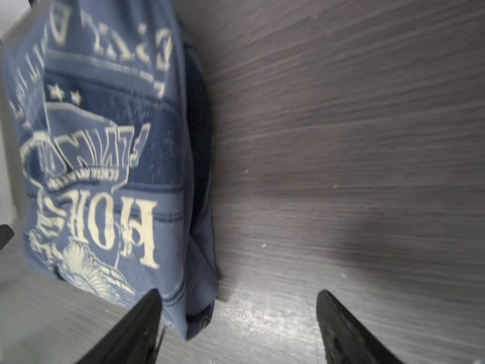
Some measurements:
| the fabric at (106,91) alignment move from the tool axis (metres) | left 0.09 / up 0.08 |
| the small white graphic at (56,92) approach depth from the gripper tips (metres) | 0.09 |
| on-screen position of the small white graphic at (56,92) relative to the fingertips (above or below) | above |
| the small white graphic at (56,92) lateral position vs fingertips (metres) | left 0.13 |
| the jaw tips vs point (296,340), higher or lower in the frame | higher |
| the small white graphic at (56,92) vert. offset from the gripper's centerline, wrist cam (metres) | up 0.08 |
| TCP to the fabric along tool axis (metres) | 0.08 |
